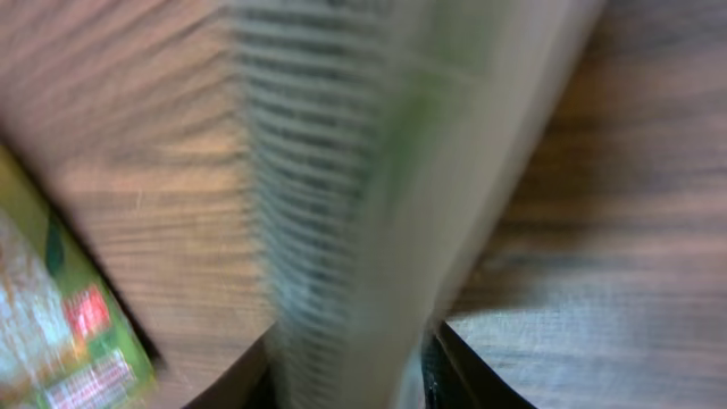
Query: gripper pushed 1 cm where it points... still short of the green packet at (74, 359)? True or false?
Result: true
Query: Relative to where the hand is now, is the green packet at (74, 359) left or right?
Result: left
